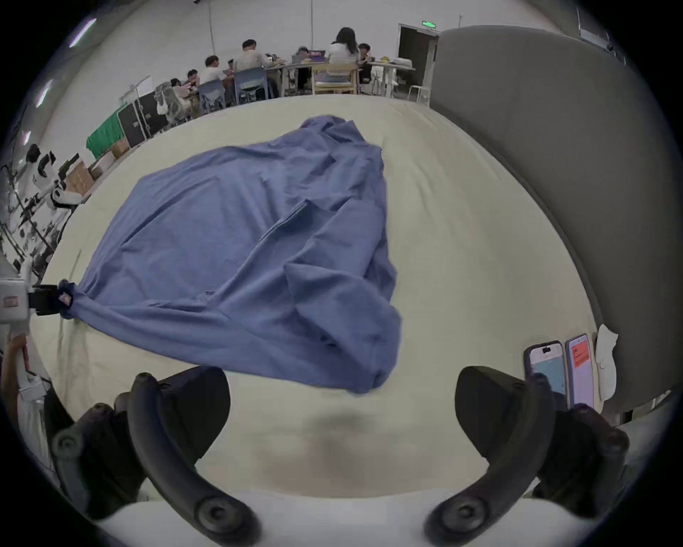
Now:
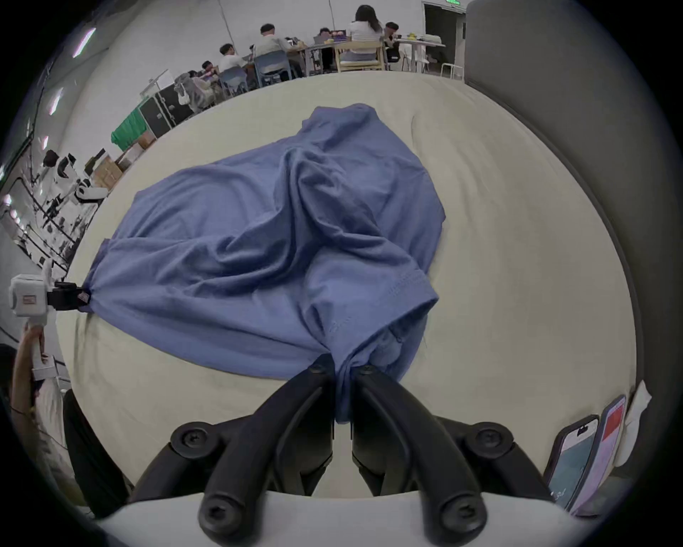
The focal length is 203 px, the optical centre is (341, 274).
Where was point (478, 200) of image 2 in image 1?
[427, 199]
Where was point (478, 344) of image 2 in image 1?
[434, 282]
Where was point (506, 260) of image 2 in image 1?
[448, 234]
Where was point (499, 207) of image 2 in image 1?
[443, 204]
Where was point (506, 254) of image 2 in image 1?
[448, 231]
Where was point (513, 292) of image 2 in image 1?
[455, 253]
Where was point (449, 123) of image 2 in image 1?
[408, 146]
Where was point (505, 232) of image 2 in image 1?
[447, 218]
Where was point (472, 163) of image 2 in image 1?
[424, 176]
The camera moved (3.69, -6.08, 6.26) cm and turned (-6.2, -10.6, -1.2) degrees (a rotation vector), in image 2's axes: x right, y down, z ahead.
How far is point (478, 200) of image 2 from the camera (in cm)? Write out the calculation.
Match in image 1: (427, 199)
Lens distortion: too large to triangulate
Depth ≈ 17.8 cm
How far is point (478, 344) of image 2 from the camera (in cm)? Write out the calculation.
Match in image 1: (434, 282)
Lens distortion: too large to triangulate
Depth ≈ 12.2 cm
